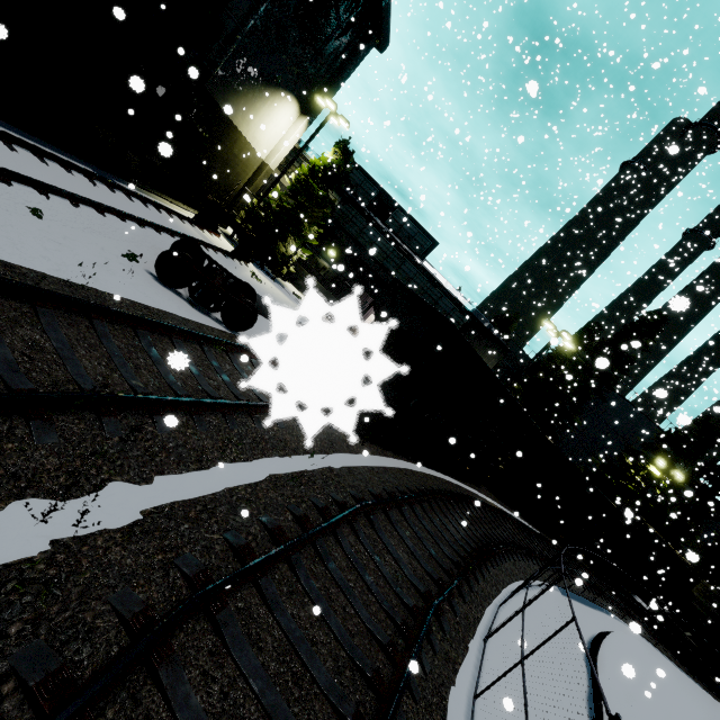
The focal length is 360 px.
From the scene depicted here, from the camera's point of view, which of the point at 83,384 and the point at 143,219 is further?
the point at 143,219

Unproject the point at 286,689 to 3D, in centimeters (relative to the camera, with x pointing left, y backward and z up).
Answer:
(73, -356, -325)

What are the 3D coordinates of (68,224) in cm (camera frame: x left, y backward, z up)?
(654, -807, 304)

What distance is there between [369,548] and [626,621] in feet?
76.9

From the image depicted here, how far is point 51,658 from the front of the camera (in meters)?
2.47

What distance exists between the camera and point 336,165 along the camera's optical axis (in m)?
22.3

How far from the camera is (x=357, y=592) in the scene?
17.9 feet

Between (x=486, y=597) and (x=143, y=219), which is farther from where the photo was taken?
(x=143, y=219)

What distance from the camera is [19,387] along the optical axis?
152 inches

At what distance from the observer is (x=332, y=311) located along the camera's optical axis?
208 millimetres

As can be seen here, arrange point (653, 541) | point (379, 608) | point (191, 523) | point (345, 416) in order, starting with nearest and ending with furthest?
point (345, 416), point (191, 523), point (379, 608), point (653, 541)

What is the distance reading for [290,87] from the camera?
19875 millimetres

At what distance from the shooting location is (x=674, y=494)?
106 ft

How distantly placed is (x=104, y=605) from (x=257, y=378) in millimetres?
3985

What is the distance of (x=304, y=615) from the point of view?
4402mm

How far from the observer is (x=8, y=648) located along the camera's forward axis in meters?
2.41

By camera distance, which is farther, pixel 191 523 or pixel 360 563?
pixel 360 563

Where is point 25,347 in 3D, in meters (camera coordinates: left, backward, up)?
(4.13, -4.44, 0.16)

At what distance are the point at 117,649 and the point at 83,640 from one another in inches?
10.3

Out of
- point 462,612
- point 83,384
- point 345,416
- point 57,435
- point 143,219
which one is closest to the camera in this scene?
point 345,416

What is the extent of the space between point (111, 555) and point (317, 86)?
85.7 feet

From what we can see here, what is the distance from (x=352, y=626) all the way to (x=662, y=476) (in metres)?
34.8

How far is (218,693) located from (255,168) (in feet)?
84.3
